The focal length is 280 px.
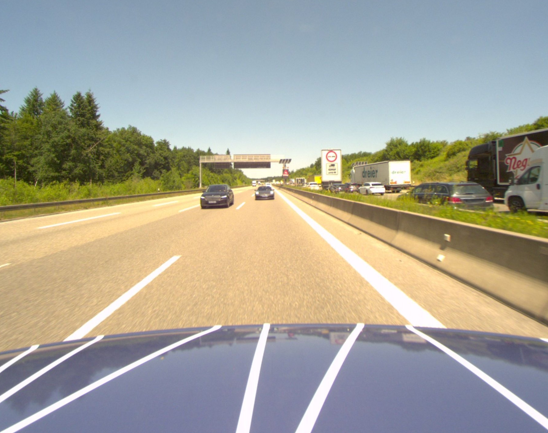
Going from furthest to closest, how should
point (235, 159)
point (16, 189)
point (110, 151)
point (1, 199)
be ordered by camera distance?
point (110, 151), point (235, 159), point (16, 189), point (1, 199)

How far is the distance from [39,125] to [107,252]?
74.5m

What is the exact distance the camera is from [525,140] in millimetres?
15100

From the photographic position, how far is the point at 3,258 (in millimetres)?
6990

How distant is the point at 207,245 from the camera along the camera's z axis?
25.9 feet

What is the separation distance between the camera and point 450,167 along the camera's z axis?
4021 cm

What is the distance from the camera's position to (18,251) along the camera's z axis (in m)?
7.72

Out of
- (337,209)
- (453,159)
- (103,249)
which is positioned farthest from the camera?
(453,159)

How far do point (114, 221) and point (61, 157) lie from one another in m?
56.0

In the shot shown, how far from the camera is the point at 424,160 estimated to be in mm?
53082

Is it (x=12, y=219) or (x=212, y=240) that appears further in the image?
(x=12, y=219)

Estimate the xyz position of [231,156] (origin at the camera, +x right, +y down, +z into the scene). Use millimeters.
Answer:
(-10671, -15207, 67922)

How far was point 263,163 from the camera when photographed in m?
65.6

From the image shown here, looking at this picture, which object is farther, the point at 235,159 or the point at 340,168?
the point at 235,159

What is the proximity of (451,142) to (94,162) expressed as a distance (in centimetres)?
7729

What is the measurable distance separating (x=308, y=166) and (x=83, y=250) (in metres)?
13.2

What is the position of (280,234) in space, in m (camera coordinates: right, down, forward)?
(0.19, 0.55, 8.99)

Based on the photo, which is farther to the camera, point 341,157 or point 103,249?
point 341,157

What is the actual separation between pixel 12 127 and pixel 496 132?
292 ft

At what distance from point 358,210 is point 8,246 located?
10.9 m

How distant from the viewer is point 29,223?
14.2 m

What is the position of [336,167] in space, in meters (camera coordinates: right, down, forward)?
(3.97, -3.16, 17.42)

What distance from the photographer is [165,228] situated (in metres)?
11.2
